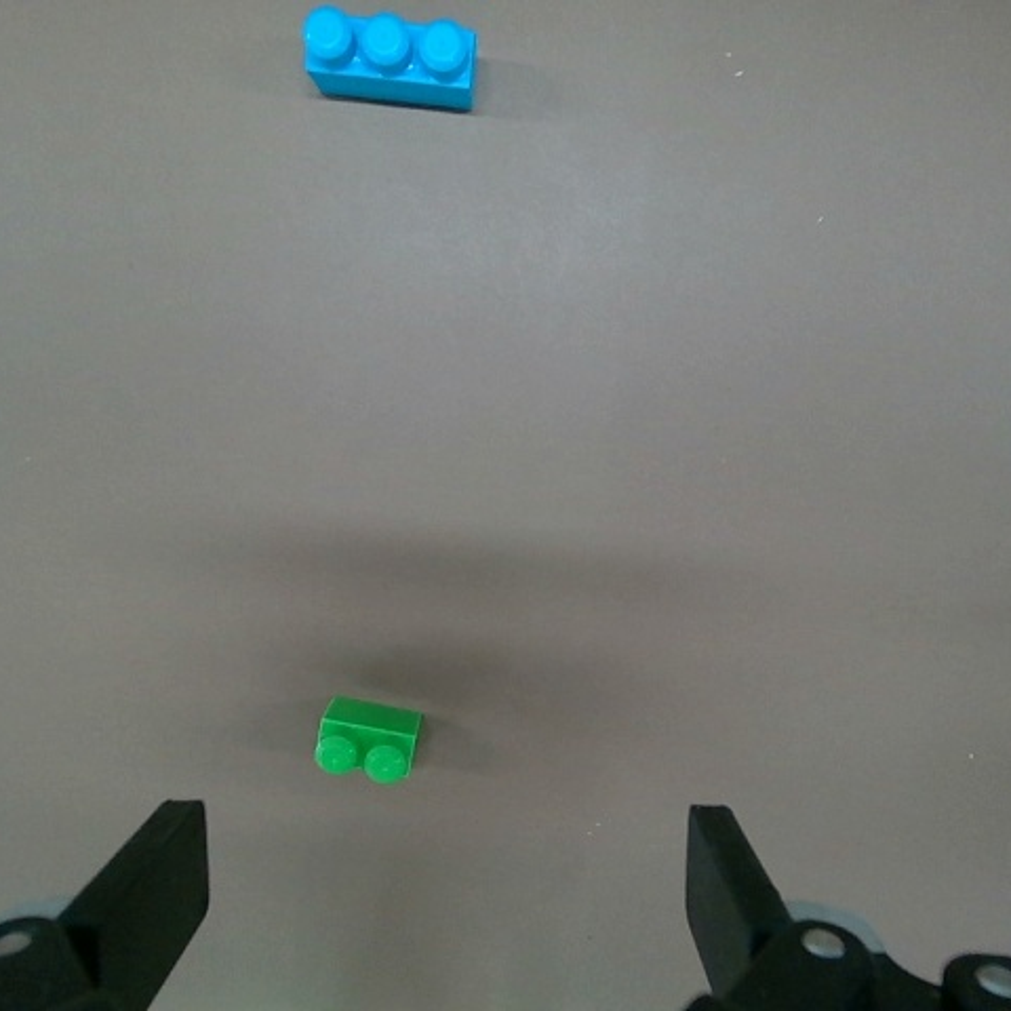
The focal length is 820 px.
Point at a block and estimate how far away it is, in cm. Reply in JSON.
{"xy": [380, 57], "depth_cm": 44.5}
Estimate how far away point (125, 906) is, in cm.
11.8
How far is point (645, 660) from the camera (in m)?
0.56
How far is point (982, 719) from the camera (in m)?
0.57
